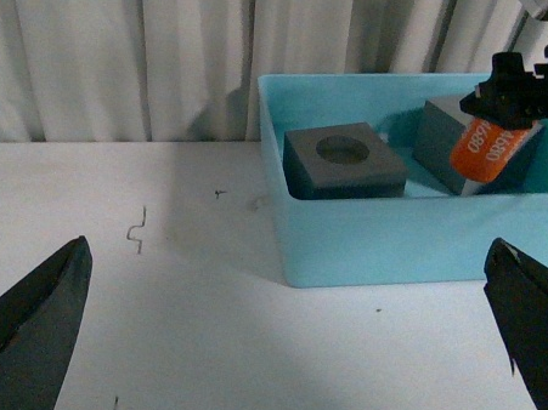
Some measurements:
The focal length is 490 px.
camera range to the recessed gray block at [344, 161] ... 464 mm.
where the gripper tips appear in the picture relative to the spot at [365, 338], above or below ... Above.
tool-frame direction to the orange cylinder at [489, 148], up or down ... Down.
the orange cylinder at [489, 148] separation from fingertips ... 332 mm.
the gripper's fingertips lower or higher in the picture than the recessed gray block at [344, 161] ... Lower.
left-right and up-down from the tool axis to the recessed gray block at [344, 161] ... 97 mm right; 179 mm down.
